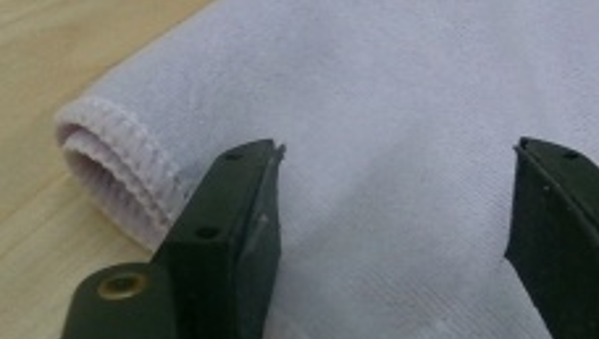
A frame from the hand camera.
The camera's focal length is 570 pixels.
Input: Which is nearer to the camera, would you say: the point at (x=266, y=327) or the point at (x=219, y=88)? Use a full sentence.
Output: The point at (x=266, y=327) and the point at (x=219, y=88) differ in depth, and the closer of them is the point at (x=266, y=327).
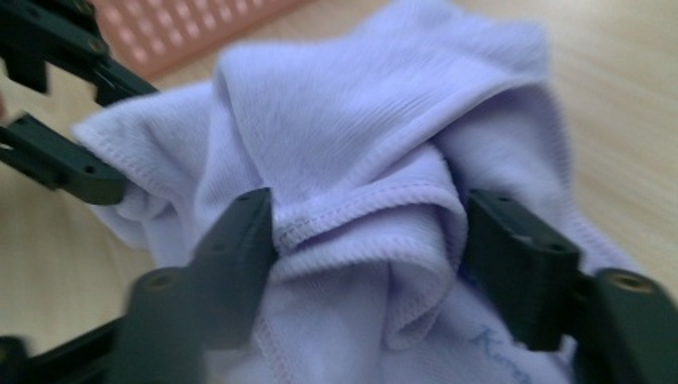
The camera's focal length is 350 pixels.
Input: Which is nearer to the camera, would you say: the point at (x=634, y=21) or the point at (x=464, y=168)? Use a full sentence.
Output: The point at (x=634, y=21) and the point at (x=464, y=168) differ in depth, and the closer of them is the point at (x=464, y=168).
